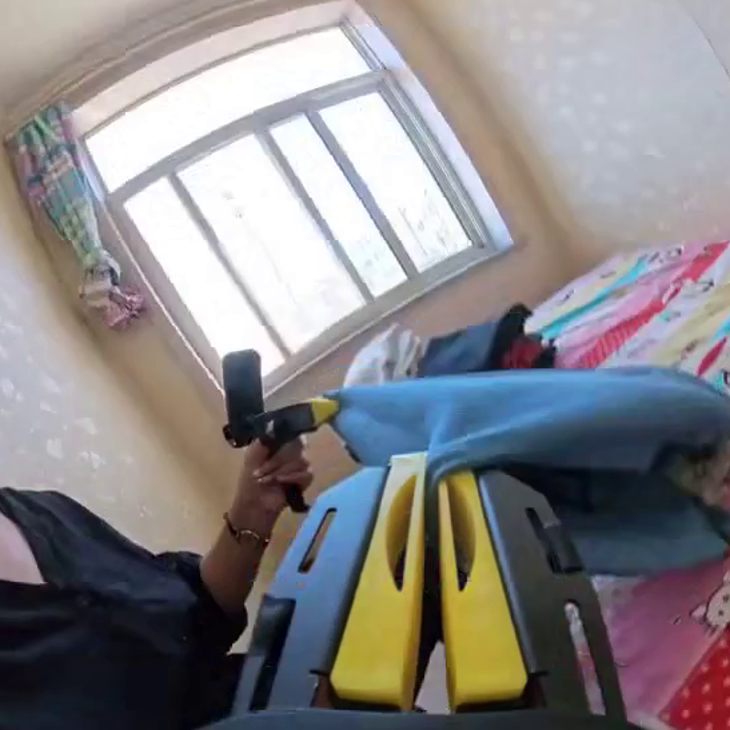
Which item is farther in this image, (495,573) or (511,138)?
(511,138)

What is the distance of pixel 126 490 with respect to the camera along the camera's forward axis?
1.071m

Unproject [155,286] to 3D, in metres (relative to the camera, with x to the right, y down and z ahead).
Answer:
(-1.084, -0.455, 1.839)

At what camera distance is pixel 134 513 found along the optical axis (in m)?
1.020

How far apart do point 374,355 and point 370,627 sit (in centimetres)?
99.5

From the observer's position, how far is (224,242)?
1.982 m

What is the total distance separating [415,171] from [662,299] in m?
1.740

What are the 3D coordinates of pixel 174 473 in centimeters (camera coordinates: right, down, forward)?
(-83.4, 41.3, 147.2)

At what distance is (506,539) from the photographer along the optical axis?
2.92 inches

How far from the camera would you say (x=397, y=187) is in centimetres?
223.2

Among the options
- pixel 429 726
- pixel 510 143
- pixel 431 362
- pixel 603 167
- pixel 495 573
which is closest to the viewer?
pixel 429 726

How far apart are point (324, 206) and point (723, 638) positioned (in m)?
2.329

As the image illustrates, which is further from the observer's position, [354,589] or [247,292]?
[247,292]

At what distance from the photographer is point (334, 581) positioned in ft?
0.228

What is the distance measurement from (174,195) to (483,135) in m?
1.778

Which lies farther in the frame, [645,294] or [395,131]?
[395,131]

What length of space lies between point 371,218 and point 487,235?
2.388ft

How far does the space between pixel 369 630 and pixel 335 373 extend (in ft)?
6.297

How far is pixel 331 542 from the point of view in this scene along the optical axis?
81mm

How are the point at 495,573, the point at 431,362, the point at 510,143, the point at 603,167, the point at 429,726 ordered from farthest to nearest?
the point at 510,143, the point at 603,167, the point at 431,362, the point at 495,573, the point at 429,726

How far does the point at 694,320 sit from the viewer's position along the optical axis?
759 millimetres

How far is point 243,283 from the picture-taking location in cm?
199.1

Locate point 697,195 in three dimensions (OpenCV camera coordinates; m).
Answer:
(1.385, -0.882, 1.195)
